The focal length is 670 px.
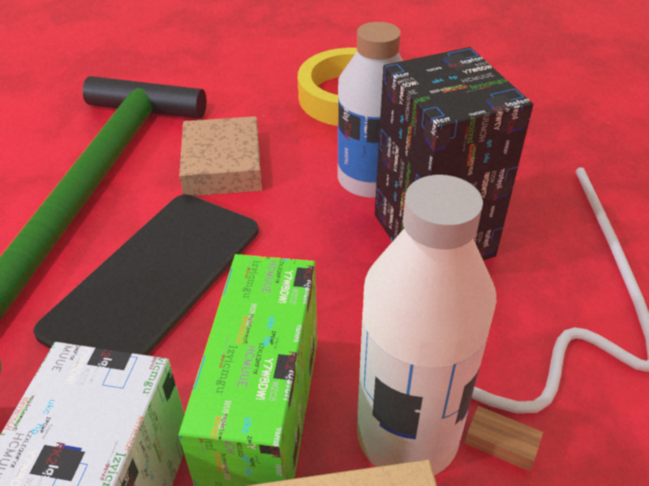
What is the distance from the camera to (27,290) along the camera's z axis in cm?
46.6

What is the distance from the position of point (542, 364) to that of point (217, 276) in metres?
0.223

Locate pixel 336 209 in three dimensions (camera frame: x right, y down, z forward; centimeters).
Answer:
(0.9, -2.6, 52.4)

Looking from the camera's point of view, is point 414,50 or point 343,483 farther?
point 414,50

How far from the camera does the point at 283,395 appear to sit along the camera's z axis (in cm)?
31.4

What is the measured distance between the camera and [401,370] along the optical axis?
0.978 feet

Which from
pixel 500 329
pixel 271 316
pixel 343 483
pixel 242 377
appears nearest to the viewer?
pixel 343 483

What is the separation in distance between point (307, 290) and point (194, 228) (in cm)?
16.7

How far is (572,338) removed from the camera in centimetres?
42.8

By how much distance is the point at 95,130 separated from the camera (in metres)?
0.603

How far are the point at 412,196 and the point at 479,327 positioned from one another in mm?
65

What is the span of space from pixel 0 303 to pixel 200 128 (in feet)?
0.709

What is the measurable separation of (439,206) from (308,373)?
171mm

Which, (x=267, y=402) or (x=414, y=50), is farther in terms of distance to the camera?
(x=414, y=50)

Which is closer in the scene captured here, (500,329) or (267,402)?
(267,402)

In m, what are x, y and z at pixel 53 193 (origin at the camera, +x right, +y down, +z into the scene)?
(-0.203, -0.037, 0.501)

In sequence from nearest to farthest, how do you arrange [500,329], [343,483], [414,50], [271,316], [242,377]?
[343,483], [242,377], [271,316], [500,329], [414,50]

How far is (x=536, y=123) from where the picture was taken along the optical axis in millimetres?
605

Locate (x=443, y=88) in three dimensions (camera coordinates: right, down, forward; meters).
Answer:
(0.072, -0.094, 0.406)

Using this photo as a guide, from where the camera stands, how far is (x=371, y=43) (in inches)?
17.94

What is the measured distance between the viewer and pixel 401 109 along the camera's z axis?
418 millimetres

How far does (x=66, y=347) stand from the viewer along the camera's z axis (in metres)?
0.338

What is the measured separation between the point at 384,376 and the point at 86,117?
43.4cm
